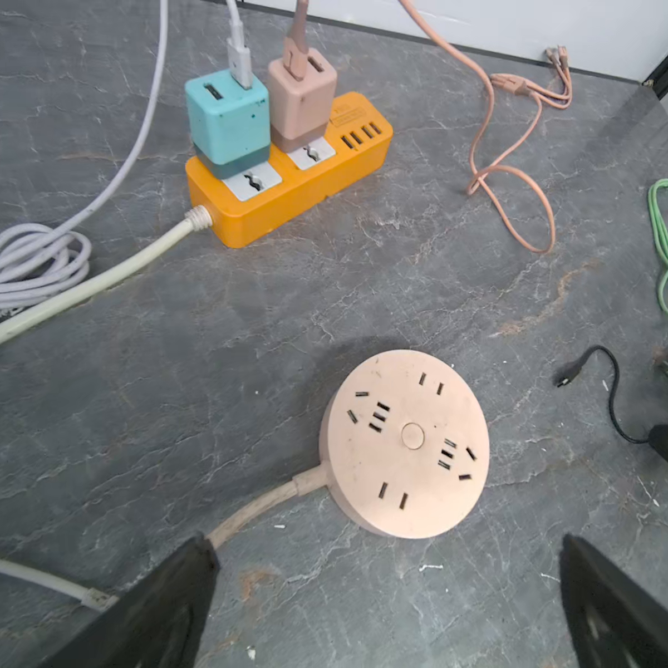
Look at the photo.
The axial distance from the jaws to the orange power strip seen at 297,180 is 8.4 inches.
In this image, the orange power strip seen at 297,180 sits on the gripper's left.
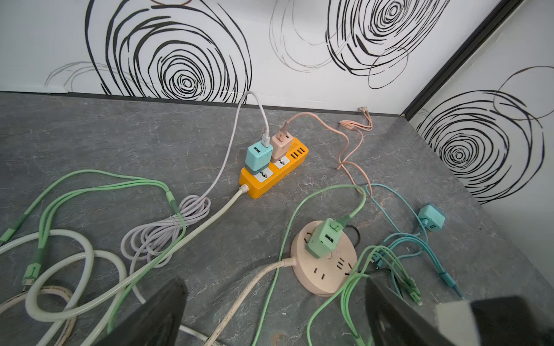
The axial distance from the jaws to the teal adapter seen at 256,157 is 8.8 inches.
In this image, the teal adapter seen at 256,157 sits on the gripper's left.
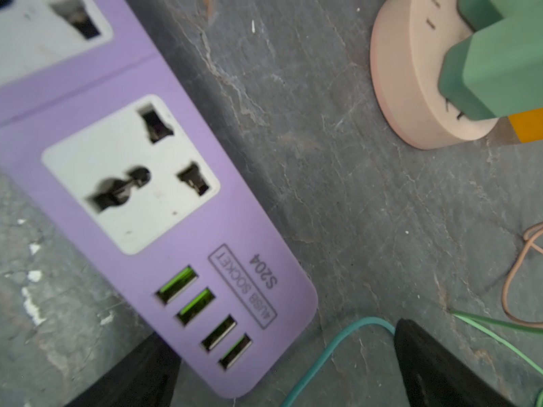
In this image, the flat purple plastic power strip sits on the gripper's left.
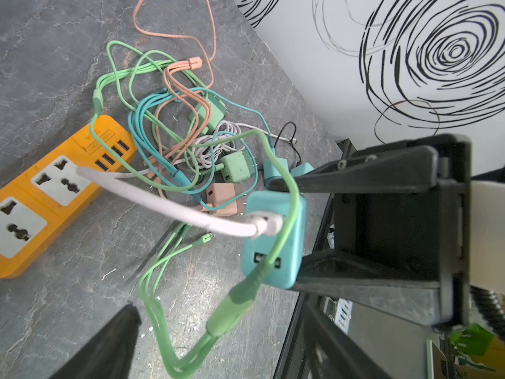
In this image, the white plug seen at 266,225 sits on the gripper's right.
